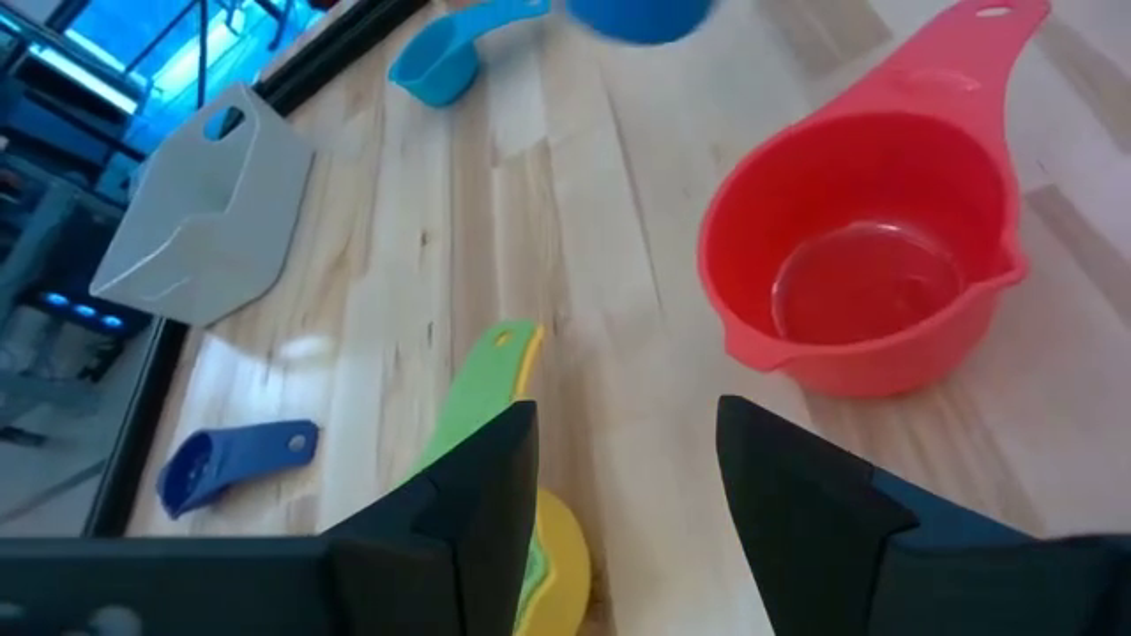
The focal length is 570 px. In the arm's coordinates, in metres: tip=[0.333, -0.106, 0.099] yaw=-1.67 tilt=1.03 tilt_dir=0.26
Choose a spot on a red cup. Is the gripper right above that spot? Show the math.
Red cup: pixel (865, 265)
Where the gripper would land: (771, 539)
Gap right in the image ≈ 0.053 m
Gap up in the image ≈ 0.089 m
Image right, in the arm's axes = (cos(yaw), sin(yaw)) = (cos(-1.67), sin(-1.67)) = (-0.099, -0.995)
Image up, in the arm's axes = (-sin(yaw), cos(yaw)) = (0.995, -0.099)
Move = gap right * image right + gap up * image up = 0.053 * (-0.099, -0.995) + 0.089 * (0.995, -0.099) = (0.083, -0.062) m
New position = tip + move = (0.333, -0.106) + (0.083, -0.062) = (0.416, -0.168) m
Distance to move = sqrt(0.083^2 + (-0.062)^2) = 0.104 m
Lined up (within 0.02 m)? 0.104 >= 0.02, so no
